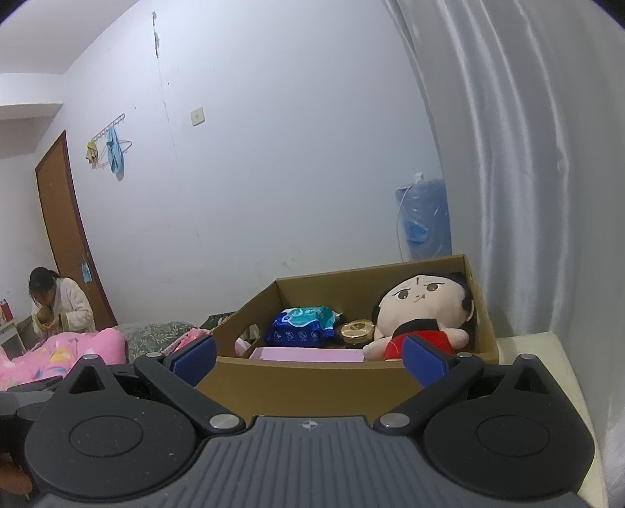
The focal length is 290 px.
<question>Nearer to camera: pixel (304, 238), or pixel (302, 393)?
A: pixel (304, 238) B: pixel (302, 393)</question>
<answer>B: pixel (302, 393)</answer>
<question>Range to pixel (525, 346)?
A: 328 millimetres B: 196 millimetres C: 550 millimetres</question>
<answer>A: 328 millimetres</answer>
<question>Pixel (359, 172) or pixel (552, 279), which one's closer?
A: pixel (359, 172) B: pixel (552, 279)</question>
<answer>B: pixel (552, 279)</answer>
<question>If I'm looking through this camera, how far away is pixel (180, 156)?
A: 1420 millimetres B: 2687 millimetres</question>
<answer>A: 1420 millimetres</answer>
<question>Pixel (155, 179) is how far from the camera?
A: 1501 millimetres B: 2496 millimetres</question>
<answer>A: 1501 millimetres</answer>
